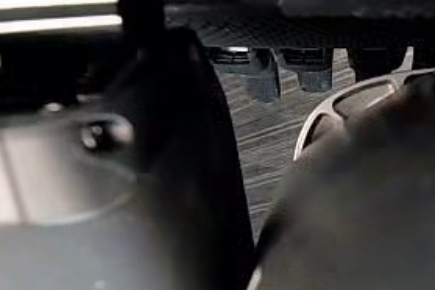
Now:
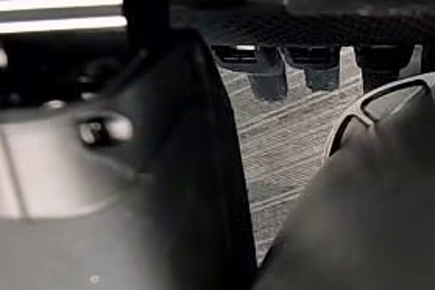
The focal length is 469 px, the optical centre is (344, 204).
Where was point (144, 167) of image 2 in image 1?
on the gripper
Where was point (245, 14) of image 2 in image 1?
on the gripper
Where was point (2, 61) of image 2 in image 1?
on the gripper
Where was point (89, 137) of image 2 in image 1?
on the gripper
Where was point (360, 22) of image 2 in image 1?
on the gripper
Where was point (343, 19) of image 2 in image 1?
on the gripper
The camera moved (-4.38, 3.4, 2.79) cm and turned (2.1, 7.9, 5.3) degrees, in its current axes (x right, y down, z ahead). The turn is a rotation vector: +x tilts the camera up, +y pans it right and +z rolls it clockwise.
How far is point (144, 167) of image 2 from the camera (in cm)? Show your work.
Match in image 1: it moves with the camera, so can't triangulate
Depth by eye ~ 5.0 cm
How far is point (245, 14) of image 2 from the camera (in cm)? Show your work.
Match in image 1: it moves with the camera, so can't triangulate
Depth by eye ~ 7.0 cm
